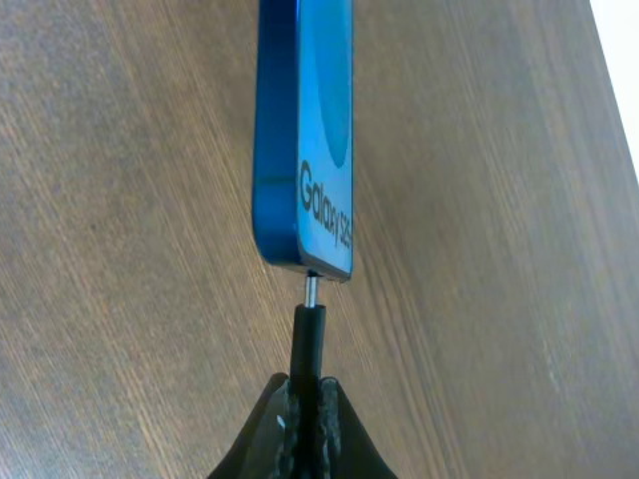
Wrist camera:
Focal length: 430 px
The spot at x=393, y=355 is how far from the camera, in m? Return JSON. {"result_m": 0.330}
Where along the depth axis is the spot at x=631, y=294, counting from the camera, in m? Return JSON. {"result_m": 0.503}
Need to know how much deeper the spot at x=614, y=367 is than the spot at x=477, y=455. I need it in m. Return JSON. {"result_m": 0.110}
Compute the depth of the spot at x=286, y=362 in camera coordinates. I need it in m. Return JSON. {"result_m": 0.286}
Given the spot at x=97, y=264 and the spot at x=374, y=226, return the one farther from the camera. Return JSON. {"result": "spot at x=374, y=226"}
